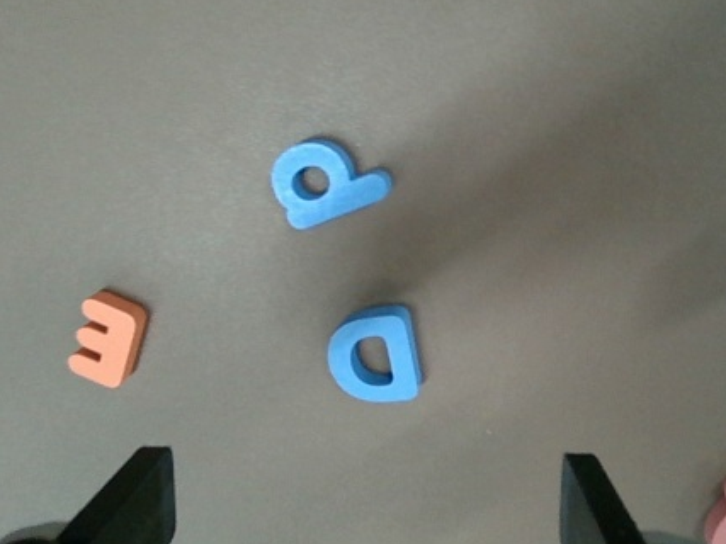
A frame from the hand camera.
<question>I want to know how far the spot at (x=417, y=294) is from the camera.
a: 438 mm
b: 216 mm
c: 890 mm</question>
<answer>b</answer>
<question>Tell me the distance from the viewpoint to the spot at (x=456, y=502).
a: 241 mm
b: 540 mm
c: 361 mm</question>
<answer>a</answer>
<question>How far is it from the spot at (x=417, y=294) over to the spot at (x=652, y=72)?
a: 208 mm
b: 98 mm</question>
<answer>b</answer>
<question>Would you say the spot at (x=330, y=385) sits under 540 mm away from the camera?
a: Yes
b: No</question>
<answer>a</answer>
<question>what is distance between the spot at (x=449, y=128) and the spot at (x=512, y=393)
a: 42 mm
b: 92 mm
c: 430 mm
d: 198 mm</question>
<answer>b</answer>
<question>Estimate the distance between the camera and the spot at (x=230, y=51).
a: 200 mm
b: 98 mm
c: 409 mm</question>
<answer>a</answer>
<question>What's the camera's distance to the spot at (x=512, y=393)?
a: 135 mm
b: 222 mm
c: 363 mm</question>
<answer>b</answer>
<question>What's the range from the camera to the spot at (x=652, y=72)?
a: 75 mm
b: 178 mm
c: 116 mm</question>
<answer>b</answer>
